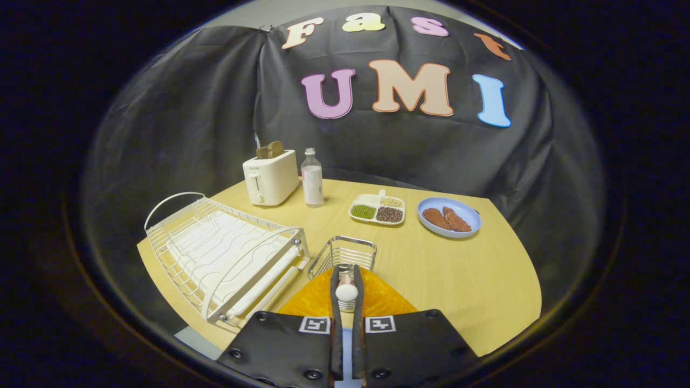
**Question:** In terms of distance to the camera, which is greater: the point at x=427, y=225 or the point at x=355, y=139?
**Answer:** the point at x=355, y=139

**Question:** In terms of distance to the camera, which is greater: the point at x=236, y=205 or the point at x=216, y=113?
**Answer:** the point at x=216, y=113

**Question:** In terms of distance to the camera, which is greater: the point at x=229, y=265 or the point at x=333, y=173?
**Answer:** the point at x=333, y=173

